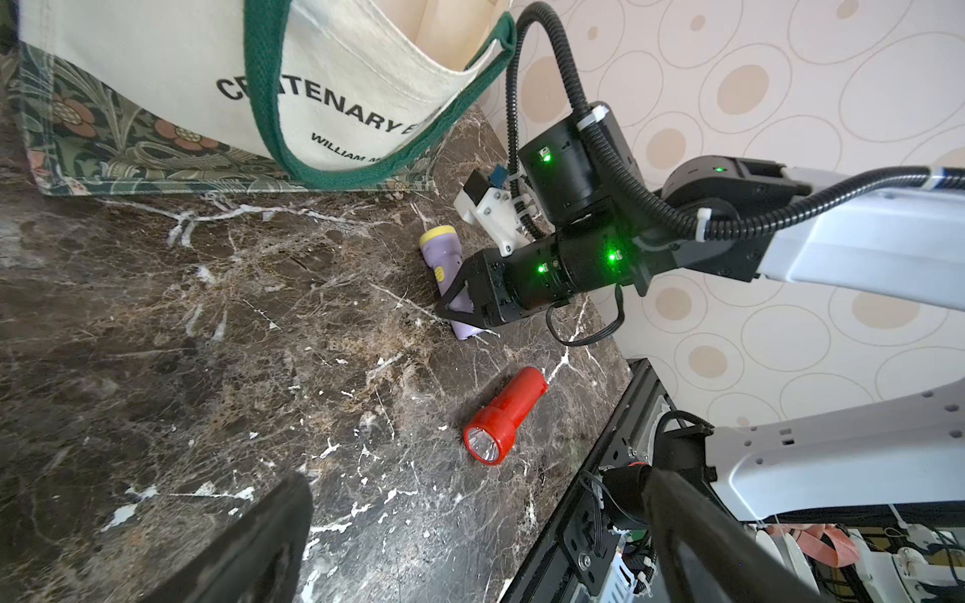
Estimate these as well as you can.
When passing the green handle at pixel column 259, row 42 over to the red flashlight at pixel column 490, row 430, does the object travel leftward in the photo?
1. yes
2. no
2. no
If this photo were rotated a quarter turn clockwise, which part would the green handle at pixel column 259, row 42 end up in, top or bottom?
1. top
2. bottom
1. top
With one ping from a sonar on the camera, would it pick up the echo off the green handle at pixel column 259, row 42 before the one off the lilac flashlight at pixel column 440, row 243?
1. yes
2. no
1. yes
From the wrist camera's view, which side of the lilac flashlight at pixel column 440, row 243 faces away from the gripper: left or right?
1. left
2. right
1. left
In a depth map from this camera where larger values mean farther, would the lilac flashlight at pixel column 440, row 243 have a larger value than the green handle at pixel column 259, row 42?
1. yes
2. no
1. yes
